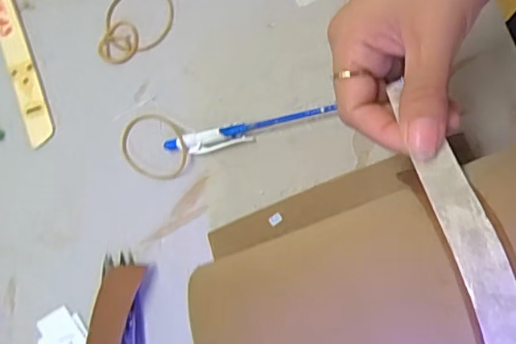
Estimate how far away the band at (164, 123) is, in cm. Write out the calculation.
Opposite edges: (120, 148), (186, 148)
Actual size ≈ 4.2 cm
Size in the image = 186 - 120 = 66 px
Focal length ≈ 520 px
Distance = focal length · actual size / size in the image = 520 · 4.2 / 66 = 33.1 cm
